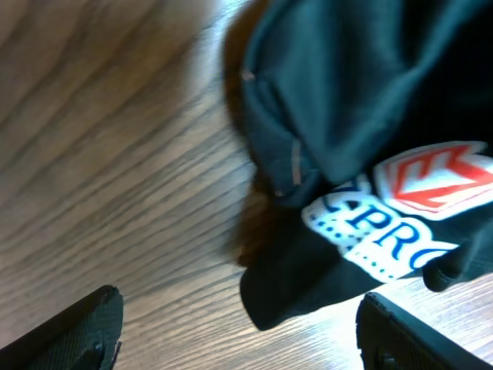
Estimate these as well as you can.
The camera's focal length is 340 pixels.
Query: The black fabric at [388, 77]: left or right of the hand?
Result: right
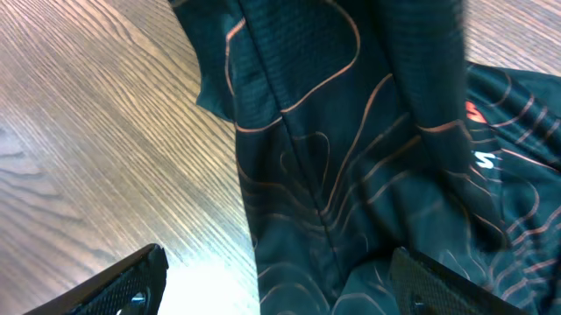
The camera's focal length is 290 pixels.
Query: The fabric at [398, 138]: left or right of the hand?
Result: right
